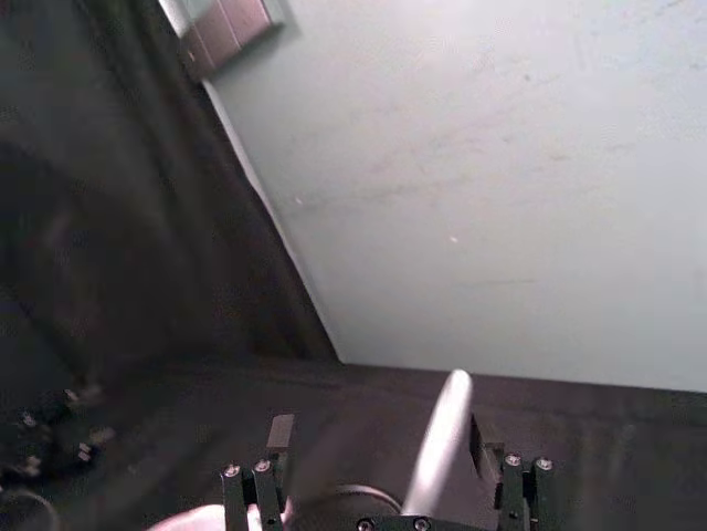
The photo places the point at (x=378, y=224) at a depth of 839 mm.
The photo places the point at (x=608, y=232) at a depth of 610 mm.
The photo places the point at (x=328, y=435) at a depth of 454 mm.
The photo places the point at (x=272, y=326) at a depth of 1030 mm.
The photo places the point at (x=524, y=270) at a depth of 711 mm.
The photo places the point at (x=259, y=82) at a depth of 838 mm.
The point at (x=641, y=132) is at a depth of 533 mm.
